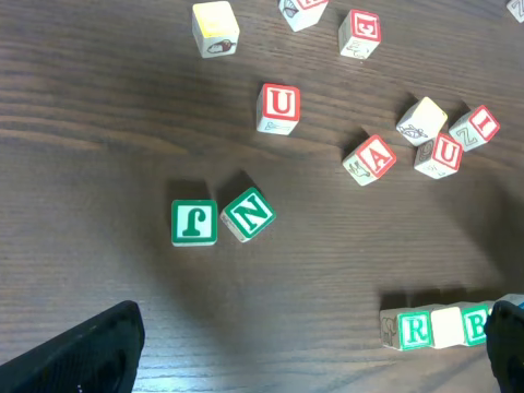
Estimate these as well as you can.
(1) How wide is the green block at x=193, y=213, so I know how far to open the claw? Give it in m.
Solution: 0.03 m
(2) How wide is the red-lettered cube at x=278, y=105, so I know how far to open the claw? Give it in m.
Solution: 0.03 m
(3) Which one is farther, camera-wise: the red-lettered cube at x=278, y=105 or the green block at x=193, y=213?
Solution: The red-lettered cube
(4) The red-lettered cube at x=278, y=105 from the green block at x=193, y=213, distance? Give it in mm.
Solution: 109 mm
